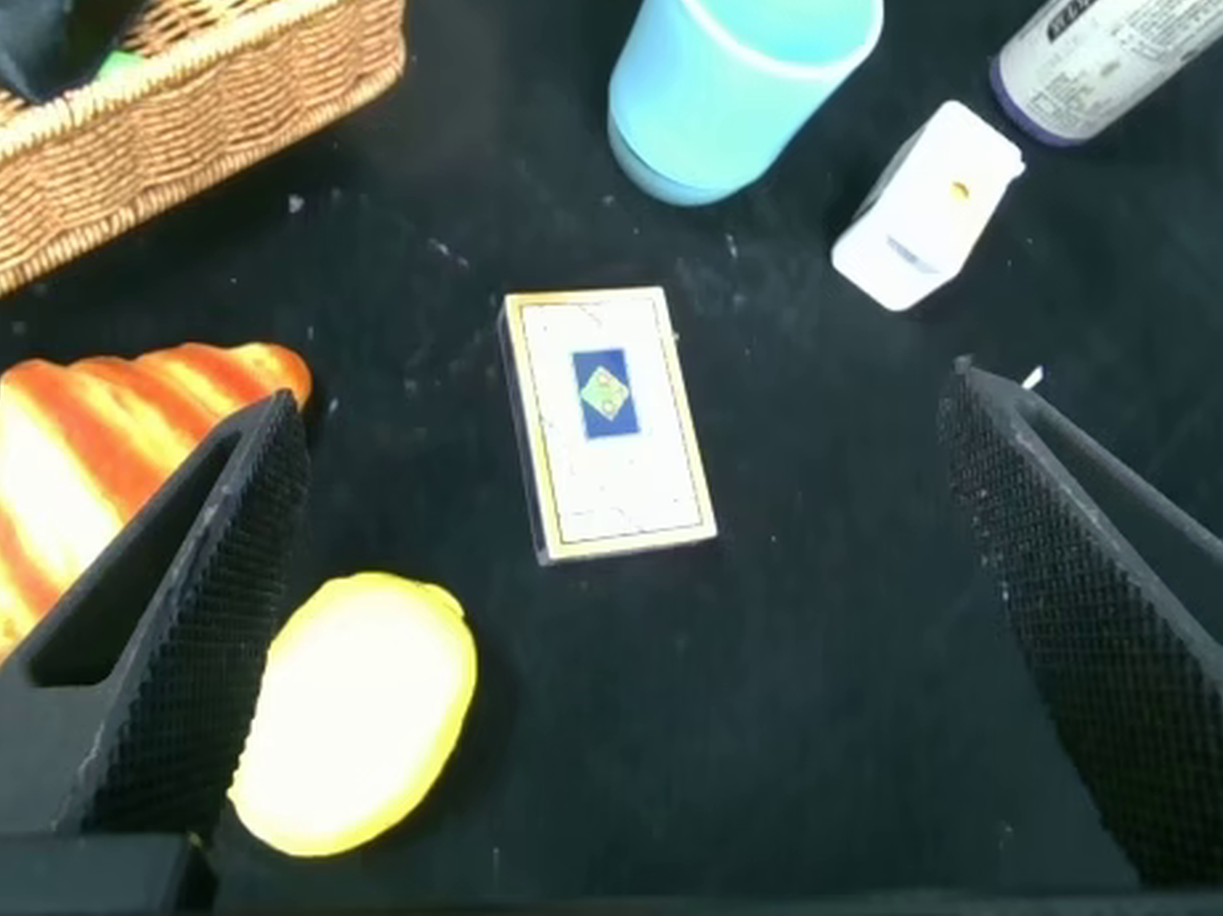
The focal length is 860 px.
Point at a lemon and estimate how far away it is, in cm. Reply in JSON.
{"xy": [351, 710], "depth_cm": 22.1}
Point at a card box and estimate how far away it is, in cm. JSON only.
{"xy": [608, 420], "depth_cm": 30.6}
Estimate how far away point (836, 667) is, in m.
0.31
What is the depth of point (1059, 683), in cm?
9.5
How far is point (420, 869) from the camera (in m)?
0.26
